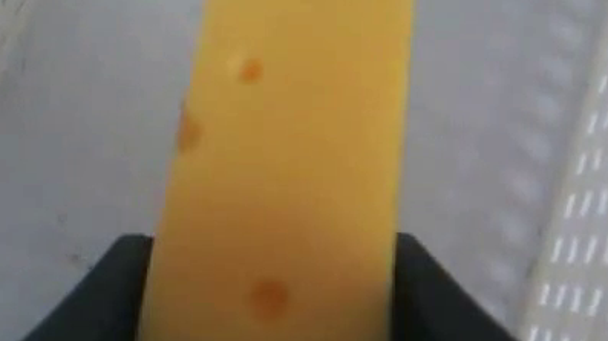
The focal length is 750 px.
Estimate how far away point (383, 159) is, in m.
0.10
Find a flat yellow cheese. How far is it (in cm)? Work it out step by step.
Pixel: (293, 97)
Endpoints: (178, 138), (401, 155)
Size in the image = √((401 − 178)² + (155 − 138)²) = 224 px
Actual size ≈ 3.1 cm
Distance = focal length × actual size ÷ size in the image = 750 × 3.1 ÷ 224 = 10.4 cm
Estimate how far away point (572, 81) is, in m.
0.17
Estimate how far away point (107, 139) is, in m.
0.17
